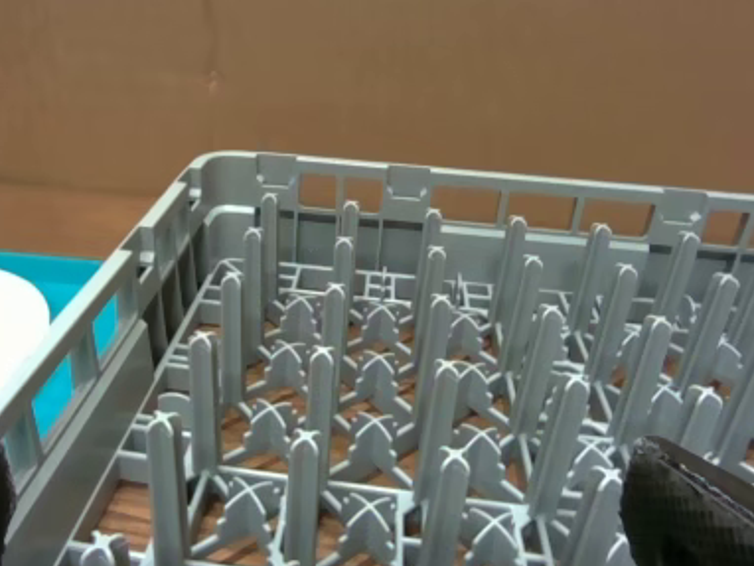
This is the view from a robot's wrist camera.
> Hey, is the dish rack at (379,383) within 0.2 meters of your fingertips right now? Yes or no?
no
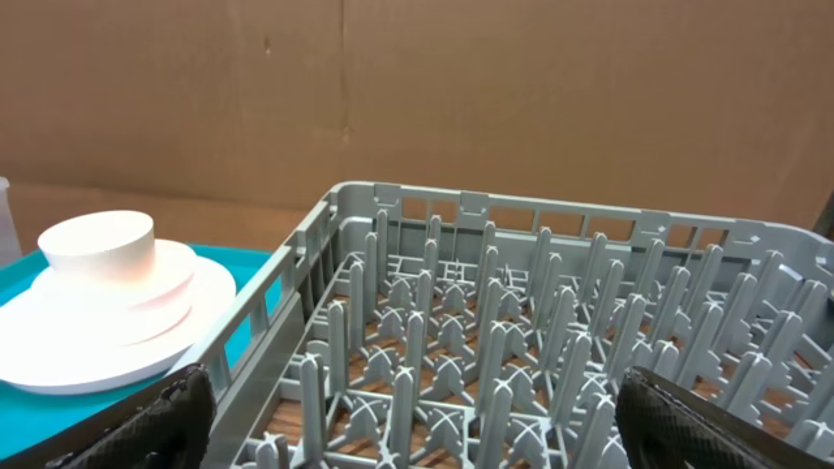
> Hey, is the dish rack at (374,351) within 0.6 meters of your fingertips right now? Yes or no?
yes
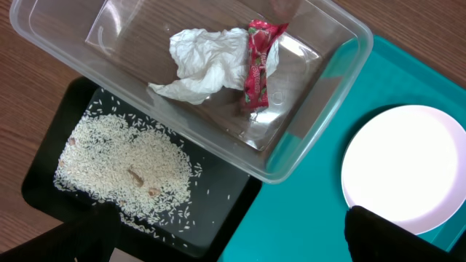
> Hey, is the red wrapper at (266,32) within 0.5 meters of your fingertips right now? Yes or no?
yes
